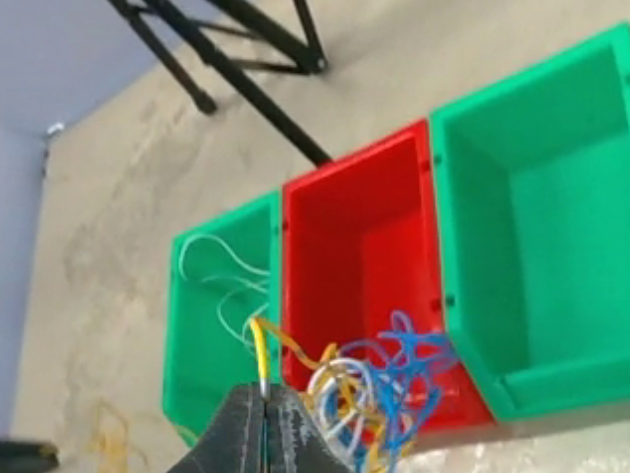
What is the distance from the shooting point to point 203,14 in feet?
2.872

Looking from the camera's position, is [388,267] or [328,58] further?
[328,58]

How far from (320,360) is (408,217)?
134 millimetres

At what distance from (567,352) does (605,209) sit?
0.286 feet

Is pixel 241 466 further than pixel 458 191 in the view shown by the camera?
No

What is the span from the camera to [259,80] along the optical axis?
2.479ft

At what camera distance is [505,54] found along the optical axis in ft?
1.851

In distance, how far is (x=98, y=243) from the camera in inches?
33.85

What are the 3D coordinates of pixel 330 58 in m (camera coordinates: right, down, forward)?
(0.013, -0.152, 0.692)

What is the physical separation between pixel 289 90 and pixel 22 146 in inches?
20.82

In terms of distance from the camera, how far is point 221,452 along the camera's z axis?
0.102 meters

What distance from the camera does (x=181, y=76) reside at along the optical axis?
2.397 ft

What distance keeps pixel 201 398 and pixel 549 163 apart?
0.970 ft

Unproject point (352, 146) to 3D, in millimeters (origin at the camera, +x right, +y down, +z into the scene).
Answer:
(29, -71, 636)

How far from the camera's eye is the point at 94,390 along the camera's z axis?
768 mm

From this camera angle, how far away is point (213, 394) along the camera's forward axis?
0.589 metres

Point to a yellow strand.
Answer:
(259, 342)
